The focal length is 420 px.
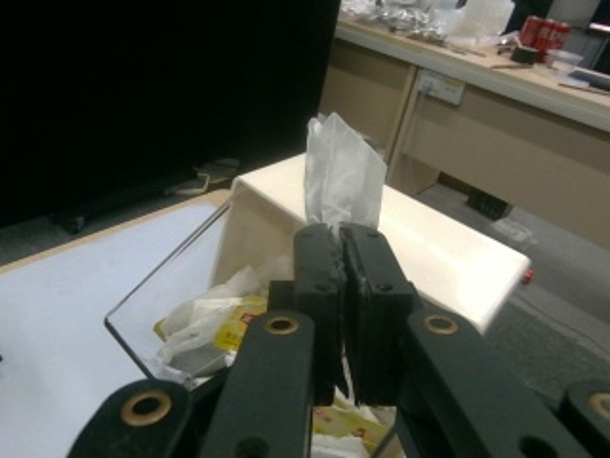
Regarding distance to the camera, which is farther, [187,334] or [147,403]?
[187,334]

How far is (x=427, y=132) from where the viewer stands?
158.9 cm

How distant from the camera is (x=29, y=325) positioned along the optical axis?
408 mm

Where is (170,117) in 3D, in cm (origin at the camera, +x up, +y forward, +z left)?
(39.9, 146.8, 48.2)

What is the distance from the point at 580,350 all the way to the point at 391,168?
928mm

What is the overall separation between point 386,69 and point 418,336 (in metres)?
1.67

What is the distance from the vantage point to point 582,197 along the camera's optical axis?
132.8 cm

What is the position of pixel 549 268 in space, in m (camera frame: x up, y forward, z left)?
(-0.163, 1.743, -1.023)

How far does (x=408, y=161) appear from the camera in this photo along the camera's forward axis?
1.79 m

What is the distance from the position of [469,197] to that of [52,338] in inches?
79.49

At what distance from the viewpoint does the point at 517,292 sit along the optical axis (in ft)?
5.19

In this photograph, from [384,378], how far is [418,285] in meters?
0.09

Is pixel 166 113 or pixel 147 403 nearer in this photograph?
pixel 147 403

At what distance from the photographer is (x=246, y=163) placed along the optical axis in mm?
1692

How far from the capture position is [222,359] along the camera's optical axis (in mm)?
216

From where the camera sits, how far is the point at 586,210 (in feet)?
4.38

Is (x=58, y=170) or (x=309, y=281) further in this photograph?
(x=58, y=170)
